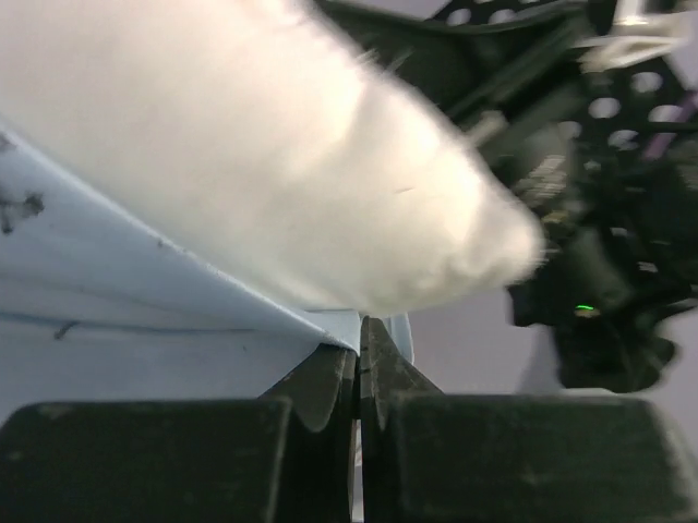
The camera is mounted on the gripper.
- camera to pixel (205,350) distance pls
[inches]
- It's roughly 4.9 in from the lens.
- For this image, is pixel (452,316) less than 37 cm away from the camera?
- no
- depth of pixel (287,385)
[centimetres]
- Its depth is about 8.8 cm.
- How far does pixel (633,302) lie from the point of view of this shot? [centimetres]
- Pixel (633,302) sits about 24.0 cm away.
